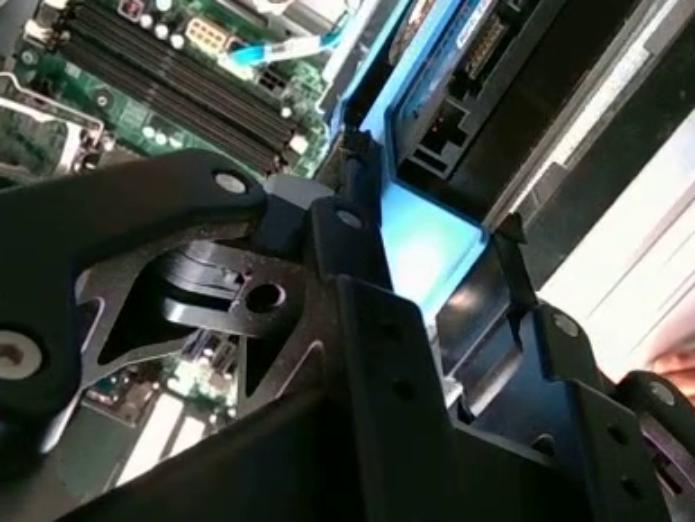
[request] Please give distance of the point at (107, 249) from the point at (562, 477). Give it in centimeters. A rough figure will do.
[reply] 6 centimetres.
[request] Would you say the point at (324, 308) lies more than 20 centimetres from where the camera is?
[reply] No.
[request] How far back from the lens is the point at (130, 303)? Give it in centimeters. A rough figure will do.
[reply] 11 centimetres.
